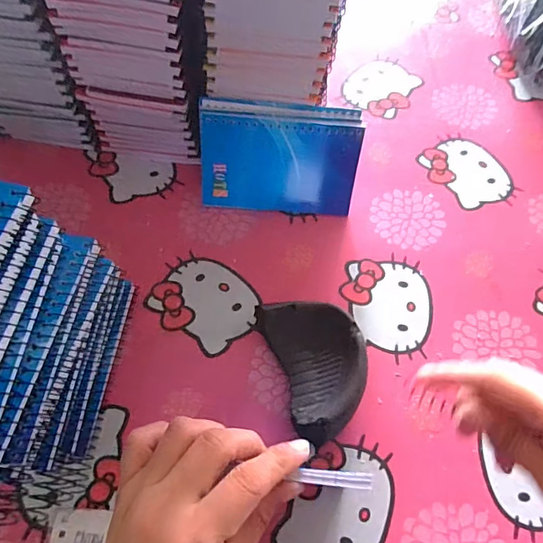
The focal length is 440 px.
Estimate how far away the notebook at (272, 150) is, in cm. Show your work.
Edge pixels: (200, 150), (358, 165)
Physical span ≈ 13.5 cm
Span in the image = √((358 − 200)² + (165 − 150)²) = 159 px
Distance from the camera = focal length × physical span ÷ span in the image = 440 × 13.5 ÷ 159 = 37.4 cm
